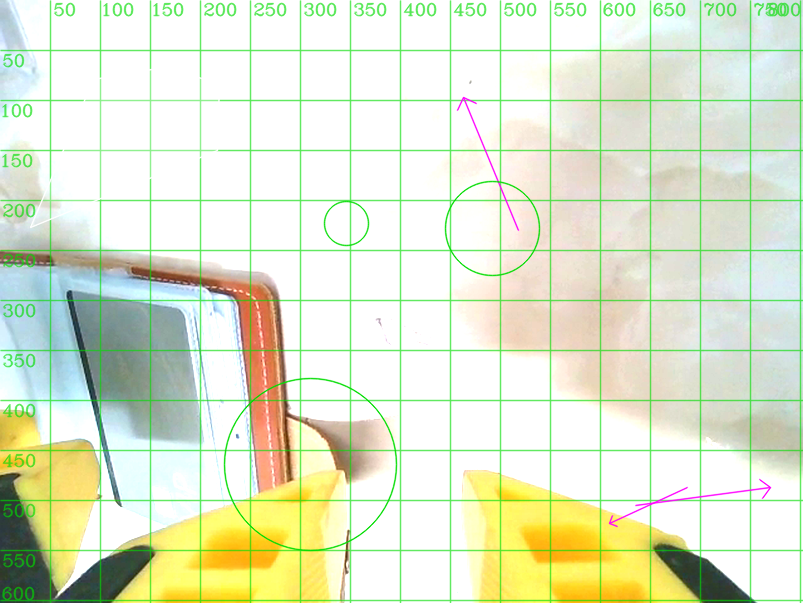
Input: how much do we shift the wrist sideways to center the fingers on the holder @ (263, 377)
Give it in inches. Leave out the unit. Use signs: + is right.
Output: -1.6
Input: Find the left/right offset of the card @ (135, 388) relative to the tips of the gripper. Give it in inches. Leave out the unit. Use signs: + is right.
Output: -3.4
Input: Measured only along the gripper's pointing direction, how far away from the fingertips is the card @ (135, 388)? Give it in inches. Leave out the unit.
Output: 2.4
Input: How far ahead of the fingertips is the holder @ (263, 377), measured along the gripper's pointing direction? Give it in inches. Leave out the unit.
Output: 2.0
